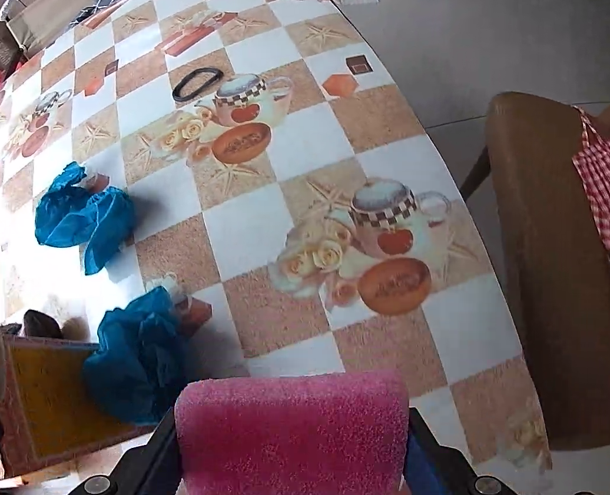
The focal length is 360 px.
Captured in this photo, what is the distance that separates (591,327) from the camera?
318 millimetres

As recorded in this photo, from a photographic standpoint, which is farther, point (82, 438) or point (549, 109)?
point (549, 109)

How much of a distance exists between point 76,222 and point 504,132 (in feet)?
1.62

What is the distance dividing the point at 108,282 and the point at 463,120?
981 mm

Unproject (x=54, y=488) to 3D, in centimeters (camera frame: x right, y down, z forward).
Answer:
(-24.8, 22.1, 23.1)

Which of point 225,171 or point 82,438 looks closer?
point 82,438

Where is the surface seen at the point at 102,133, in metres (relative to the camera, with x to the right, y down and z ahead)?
(-0.215, -0.134, 0.338)

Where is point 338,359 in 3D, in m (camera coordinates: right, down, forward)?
(0.023, 0.076, 0.241)

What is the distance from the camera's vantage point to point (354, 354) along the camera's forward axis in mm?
240

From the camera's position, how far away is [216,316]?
26.2 cm

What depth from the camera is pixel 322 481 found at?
0.09 m

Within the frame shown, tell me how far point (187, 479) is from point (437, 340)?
19.5 cm

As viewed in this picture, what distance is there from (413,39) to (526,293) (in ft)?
3.39

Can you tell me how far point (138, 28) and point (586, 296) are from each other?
64.7cm

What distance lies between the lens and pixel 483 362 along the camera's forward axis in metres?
0.22

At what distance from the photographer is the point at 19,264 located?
0.31m

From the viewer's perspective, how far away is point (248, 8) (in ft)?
1.20

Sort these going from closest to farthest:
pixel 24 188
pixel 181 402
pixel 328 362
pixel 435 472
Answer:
1. pixel 435 472
2. pixel 181 402
3. pixel 328 362
4. pixel 24 188

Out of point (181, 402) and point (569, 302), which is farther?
point (569, 302)

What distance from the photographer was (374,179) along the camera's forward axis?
27.8cm

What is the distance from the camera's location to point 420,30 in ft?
3.46

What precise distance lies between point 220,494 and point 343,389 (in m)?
0.05

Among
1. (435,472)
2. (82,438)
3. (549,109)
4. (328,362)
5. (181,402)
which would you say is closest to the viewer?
(435,472)
